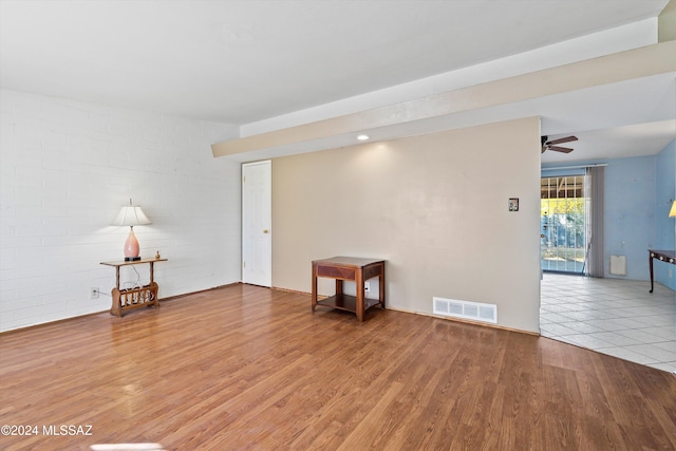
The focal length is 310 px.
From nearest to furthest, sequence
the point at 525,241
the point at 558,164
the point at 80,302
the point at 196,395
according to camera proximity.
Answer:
the point at 196,395, the point at 525,241, the point at 80,302, the point at 558,164

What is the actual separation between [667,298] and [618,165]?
298 centimetres

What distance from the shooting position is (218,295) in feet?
16.1

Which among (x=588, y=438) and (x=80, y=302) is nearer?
(x=588, y=438)

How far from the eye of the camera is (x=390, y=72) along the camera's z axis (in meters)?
3.21

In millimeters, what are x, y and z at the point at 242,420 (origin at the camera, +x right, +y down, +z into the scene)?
(-587, 1200, 1875)

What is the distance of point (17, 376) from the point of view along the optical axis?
2.41 meters

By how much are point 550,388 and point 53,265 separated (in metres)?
5.22

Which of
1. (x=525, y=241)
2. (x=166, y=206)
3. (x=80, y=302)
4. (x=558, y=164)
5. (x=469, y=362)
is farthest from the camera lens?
(x=558, y=164)

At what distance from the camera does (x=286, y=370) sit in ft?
8.16

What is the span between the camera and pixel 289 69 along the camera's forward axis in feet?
10.2

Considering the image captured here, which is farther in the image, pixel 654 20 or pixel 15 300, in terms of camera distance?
pixel 15 300

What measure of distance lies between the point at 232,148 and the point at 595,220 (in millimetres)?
7499

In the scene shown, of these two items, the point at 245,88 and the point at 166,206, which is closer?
the point at 245,88

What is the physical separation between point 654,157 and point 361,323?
7019 mm

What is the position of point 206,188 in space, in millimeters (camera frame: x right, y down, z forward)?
(-2239, -630, 5199)

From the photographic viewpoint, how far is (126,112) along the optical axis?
4.20 metres

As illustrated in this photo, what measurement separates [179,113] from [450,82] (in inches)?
149

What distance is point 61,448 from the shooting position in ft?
5.42

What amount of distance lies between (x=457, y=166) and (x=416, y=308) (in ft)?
6.11

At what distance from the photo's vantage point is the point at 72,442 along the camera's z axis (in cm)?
170

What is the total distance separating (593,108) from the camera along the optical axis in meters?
2.81

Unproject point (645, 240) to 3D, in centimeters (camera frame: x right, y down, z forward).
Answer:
(615, 30, 610)
